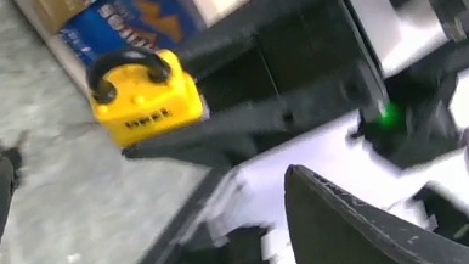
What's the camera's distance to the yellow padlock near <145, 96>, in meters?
0.208 m

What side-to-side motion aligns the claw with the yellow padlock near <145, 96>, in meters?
0.004 m left

